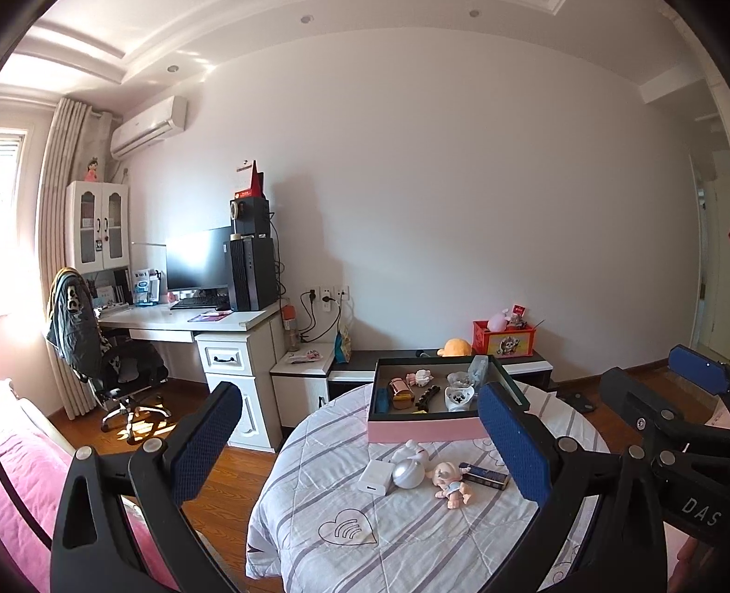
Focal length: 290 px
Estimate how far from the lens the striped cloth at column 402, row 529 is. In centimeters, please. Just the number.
25.2
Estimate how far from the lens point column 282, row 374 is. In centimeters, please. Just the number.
134.1
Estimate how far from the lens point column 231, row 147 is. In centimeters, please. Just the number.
155.7
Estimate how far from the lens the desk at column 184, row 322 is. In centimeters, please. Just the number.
120.5
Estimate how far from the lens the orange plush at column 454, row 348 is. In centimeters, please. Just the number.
135.8
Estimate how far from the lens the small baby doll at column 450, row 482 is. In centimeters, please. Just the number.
30.6
